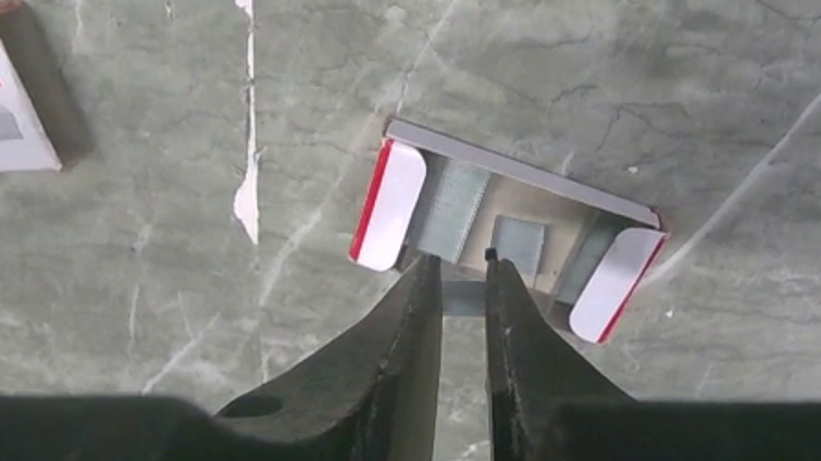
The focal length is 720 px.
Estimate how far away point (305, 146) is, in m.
0.177
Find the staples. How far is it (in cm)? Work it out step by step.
Pixel: (524, 243)
Edges: (491, 242), (543, 253)
Apparent size = √((543 − 491)² + (253 − 242)²) = 53 px
Real size ≈ 1.4 cm
Depth = focal length × real size ÷ apparent size = 720 × 1.4 ÷ 53 = 19.0 cm
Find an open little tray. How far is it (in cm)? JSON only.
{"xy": [524, 177], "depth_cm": 17.3}
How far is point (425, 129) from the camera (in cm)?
16.9
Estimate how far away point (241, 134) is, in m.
0.177
